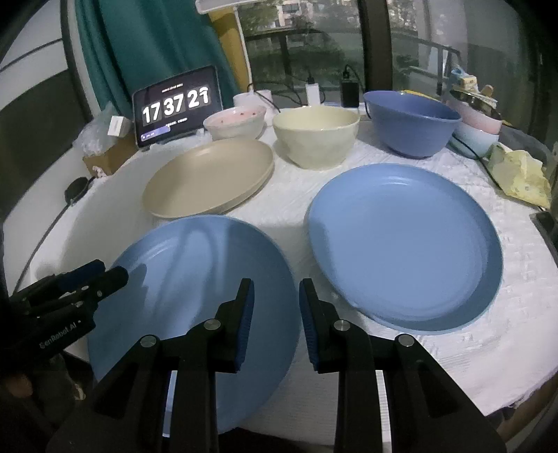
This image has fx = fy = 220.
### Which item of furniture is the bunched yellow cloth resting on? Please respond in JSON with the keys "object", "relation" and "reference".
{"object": "bunched yellow cloth", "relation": "on", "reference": "white table"}

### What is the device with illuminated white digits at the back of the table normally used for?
Displaying the time

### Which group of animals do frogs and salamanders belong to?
Amphibians

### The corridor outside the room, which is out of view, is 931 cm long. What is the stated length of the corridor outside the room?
The corridor is 931 cm long.

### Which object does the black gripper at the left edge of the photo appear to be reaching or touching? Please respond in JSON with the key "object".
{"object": "rim of the blue bowl on the left"}

### Please tell me the depth of the cream bowl at (315, 135) as seen from the camera. Give it in mm. Tell me briefly.
227 mm or so.

### So how far away from us is the blue bowl at (412, 121) in this picture (mm)? Tell me briefly.
Approximately 208 mm.

### Is the spot at (397, 256) out past 300 mm from the camera? (Y/N)
N.

